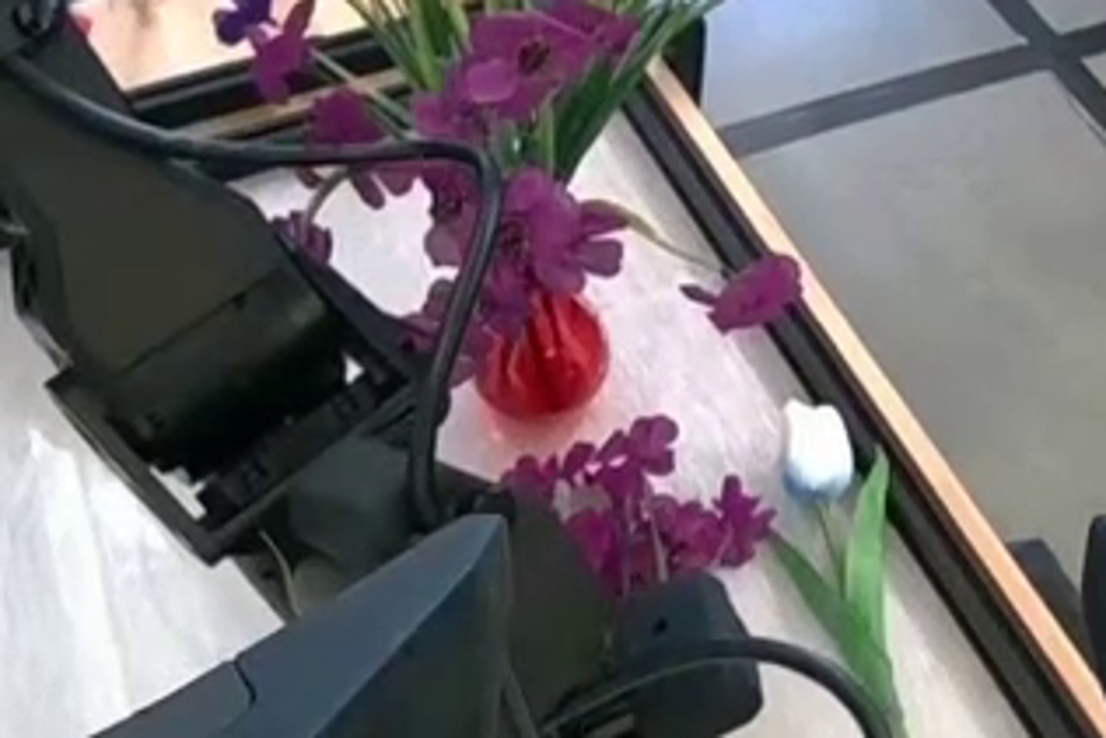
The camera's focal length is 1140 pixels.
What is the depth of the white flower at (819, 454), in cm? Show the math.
True size ≈ 4.4 cm
Edges: (819, 407), (819, 501)
Size in pixels = 501 − 407 = 94 px
Distance = focal length × true size / size in pixels = 1140 × 4.4 / 94 = 53.4 cm
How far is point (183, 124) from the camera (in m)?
0.632
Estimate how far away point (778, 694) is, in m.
0.494
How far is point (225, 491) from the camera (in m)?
0.295
